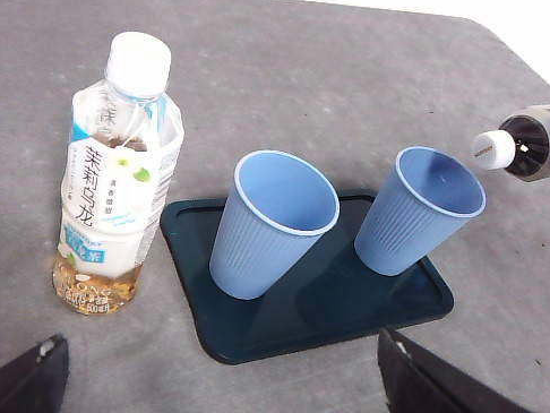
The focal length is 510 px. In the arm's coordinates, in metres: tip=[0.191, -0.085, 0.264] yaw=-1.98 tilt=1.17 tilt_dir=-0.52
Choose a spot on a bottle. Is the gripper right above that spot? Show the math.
Bottle: at (127, 137)
Spot straight below the gripper: below the image
Gap right in the image: about -0.038 m
Gap up in the image: about 0.155 m
Image right, in the arm's axes = (cos(yaw), sin(yaw)) = (cos(-1.98), sin(-1.98)) = (-0.398, -0.917)
Image up, in the arm's axes = (-sin(yaw), cos(yaw)) = (0.917, -0.398)
Move = gap right * image right + gap up * image up = -0.038 * (-0.398, -0.917) + 0.155 * (0.917, -0.398) = (0.157, -0.027) m
New position = tip + move = (0.191, -0.085) + (0.157, -0.027) = (0.348, -0.112) m
Distance to move = sqrt(0.157^2 + (-0.027)^2) = 0.159 m
Lined up (within 0.02 m)? 0.159 >= 0.02, so no
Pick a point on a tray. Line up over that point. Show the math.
Tray: at (331, 301)
Spot straight below the gripper: below the image
Gap right in the image: about 0.158 m
Gap up in the image: about 0.211 m
Image right, in the arm's axes = (cos(yaw), sin(yaw)) = (cos(-1.98), sin(-1.98)) = (-0.398, -0.917)
Image up, in the arm's axes = (-sin(yaw), cos(yaw)) = (0.917, -0.398)
Move = gap right * image right + gap up * image up = 0.158 * (-0.398, -0.917) + 0.211 * (0.917, -0.398) = (0.131, -0.229) m
New position = tip + move = (0.191, -0.085) + (0.131, -0.229) = (0.322, -0.314) m
Distance to move = sqrt(0.131^2 + (-0.229)^2) = 0.264 m
Lined up to begin with (within 0.02 m)? 0.264 >= 0.02, so no
